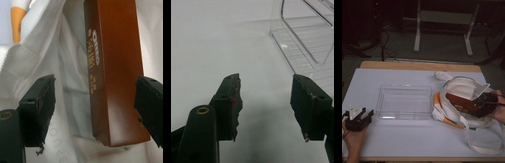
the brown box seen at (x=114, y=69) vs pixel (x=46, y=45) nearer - pixel (x=46, y=45)
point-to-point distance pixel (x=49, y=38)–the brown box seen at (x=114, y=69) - 2.9 inches
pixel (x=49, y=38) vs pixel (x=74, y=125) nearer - pixel (x=49, y=38)
